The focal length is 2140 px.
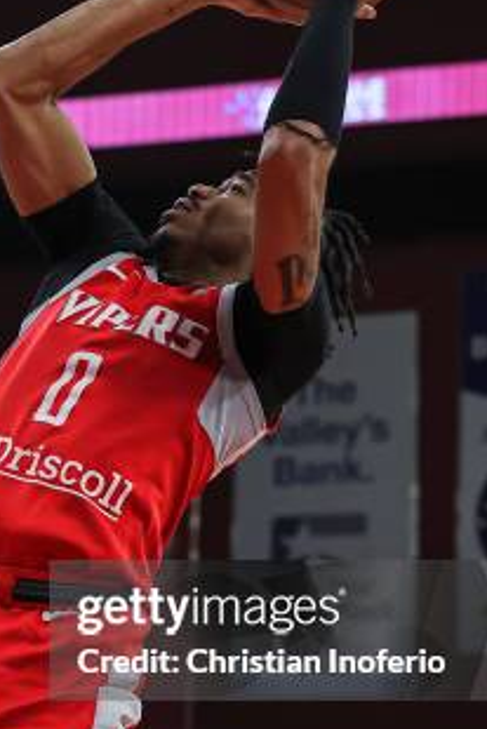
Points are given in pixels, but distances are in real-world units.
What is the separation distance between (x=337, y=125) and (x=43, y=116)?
1.75 feet

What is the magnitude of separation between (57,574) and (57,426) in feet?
0.79

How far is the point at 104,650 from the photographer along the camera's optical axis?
327 cm

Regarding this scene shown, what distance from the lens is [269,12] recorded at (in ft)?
12.5

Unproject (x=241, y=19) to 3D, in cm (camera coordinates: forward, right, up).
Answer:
(1387, -2, 222)

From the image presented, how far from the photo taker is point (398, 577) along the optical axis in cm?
1064

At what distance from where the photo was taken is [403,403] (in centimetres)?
1315

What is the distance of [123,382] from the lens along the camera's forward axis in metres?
3.43

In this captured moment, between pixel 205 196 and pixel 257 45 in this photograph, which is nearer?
pixel 205 196

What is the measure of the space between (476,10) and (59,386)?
10.4 meters

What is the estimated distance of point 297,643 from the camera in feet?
16.4

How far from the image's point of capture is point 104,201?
12.2 ft

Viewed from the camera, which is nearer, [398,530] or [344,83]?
[344,83]

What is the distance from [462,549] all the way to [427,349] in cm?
133

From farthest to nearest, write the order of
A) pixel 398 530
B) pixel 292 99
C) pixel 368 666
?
pixel 398 530 > pixel 368 666 > pixel 292 99

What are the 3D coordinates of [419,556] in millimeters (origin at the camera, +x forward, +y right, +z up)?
(12866, 1055, -1147)

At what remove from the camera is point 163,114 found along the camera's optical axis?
540 inches

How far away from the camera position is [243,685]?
8.31m

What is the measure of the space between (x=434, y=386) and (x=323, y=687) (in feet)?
26.8

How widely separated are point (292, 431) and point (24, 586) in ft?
32.6

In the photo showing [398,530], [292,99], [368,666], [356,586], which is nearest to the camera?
[292,99]

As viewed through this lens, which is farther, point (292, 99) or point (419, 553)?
point (419, 553)

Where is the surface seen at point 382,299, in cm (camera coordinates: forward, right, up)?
(1368, 88, 41)
